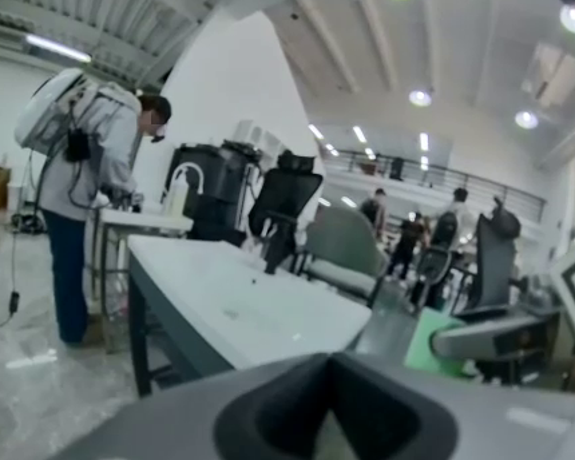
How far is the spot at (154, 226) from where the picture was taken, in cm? approximately 101.0 cm
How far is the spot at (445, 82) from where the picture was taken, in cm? approximately 437.2 cm
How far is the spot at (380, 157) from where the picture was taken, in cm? approximately 606.1 cm
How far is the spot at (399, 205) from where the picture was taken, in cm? approximately 573.0 cm
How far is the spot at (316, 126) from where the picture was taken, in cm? approximately 724.3 cm
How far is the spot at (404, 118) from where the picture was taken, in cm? approximately 558.4 cm
